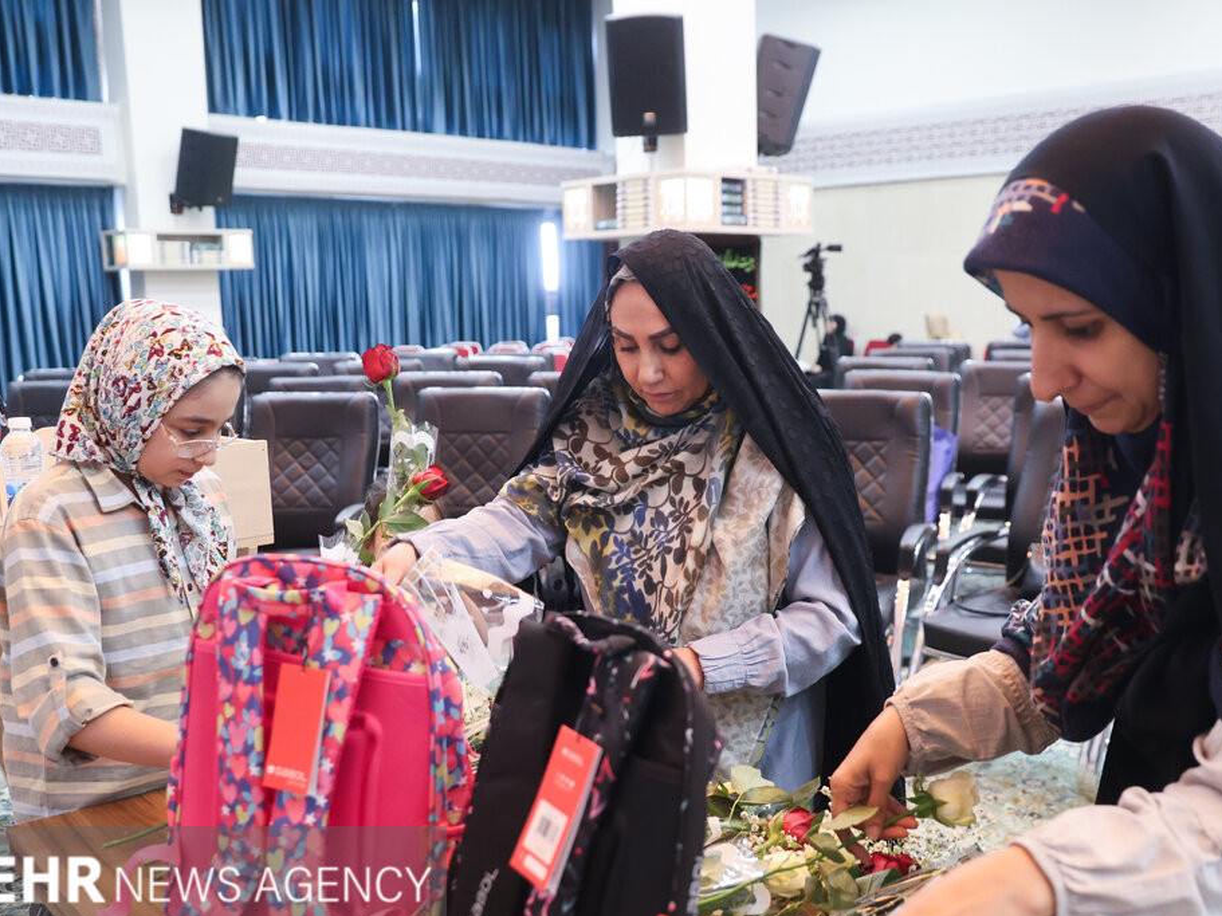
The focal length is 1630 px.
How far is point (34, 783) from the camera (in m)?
1.894
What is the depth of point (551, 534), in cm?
222.2
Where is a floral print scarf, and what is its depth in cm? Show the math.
Location: (136, 409)
Opposite edges: (126, 303), (181, 588)
Size in the image = sqrt((181 - 126)^2 + (588 - 303)^2) = 290 px
Physical size: about 34.4 cm
Depth = focal length * physical size / size in the image = 1630 * 34.4 / 290 = 193.4 cm
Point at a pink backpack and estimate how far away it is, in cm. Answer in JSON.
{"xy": [306, 793], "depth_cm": 134.6}
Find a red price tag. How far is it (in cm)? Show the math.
Location: (557, 809)
Opposite edges: (533, 883), (581, 735)
Size in the image = sqrt((581 - 533)^2 + (883 - 735)^2) = 156 px
Physical size: about 11.5 cm
Depth = focal length * physical size / size in the image = 1630 * 11.5 / 156 = 120.2 cm
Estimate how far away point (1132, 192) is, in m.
1.171
